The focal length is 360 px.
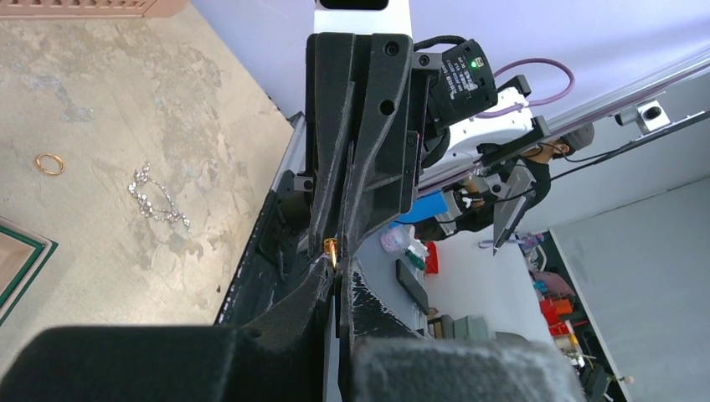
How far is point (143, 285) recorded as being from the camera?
365 millimetres

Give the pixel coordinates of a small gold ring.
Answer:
[333, 248]

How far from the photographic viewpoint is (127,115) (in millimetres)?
424

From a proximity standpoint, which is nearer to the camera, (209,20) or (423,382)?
(423,382)

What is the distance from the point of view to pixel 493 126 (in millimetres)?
425

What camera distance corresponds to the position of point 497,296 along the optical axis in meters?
2.682

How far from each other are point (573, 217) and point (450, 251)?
1.046m

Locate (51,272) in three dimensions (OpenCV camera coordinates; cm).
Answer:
(-26.2, 5.8, 30.2)

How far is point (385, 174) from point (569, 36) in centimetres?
65.5

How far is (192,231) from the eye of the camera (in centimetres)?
44.3

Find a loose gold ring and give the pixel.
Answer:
(49, 164)

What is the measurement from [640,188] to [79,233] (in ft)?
11.124

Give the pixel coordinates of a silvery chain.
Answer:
[157, 196]

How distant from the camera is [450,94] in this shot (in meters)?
0.266

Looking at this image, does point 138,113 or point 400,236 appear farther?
point 400,236

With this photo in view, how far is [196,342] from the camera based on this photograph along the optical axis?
0.033 meters

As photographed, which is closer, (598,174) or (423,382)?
(423,382)

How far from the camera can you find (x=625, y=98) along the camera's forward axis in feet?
2.284

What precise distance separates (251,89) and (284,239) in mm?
306

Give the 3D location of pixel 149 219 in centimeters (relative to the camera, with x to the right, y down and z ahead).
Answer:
(-23.5, 1.6, 39.9)
